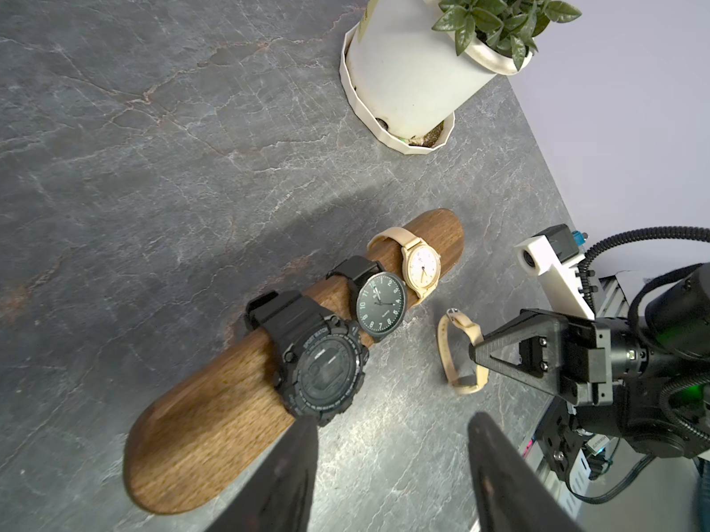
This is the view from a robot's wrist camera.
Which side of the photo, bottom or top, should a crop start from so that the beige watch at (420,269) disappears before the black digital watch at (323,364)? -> Top.
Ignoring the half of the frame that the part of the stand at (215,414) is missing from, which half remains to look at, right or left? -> Left.
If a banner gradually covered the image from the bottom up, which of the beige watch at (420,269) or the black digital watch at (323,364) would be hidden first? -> The black digital watch.
